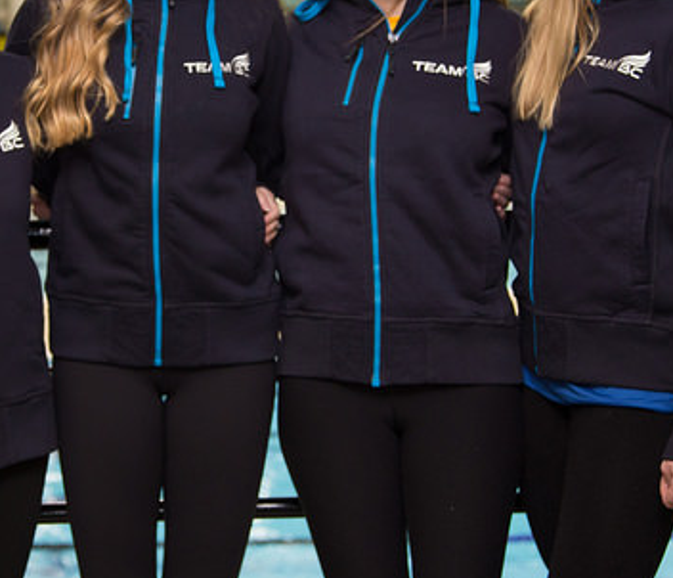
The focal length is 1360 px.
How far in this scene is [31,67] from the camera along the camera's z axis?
6.11 feet

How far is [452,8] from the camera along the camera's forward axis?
189cm

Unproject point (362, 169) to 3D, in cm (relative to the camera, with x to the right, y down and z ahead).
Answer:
(3, -16, 181)

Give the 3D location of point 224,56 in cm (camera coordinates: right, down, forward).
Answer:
(-15, -32, 185)

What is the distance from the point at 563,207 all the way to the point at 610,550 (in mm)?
433

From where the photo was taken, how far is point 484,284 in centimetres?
183

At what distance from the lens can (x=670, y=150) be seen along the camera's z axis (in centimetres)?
169

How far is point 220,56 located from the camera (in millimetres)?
1846

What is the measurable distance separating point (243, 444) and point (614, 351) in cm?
50

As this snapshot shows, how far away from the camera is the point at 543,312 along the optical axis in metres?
1.77

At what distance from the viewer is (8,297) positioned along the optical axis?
1786 millimetres

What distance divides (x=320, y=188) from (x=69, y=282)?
0.36m

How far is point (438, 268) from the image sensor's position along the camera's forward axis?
1.81m

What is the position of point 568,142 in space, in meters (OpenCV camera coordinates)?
(0.30, -0.19, 1.74)

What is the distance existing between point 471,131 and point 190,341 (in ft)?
1.54

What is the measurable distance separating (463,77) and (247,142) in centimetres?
32

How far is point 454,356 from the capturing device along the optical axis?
1.81 metres

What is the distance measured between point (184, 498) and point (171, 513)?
0.04m
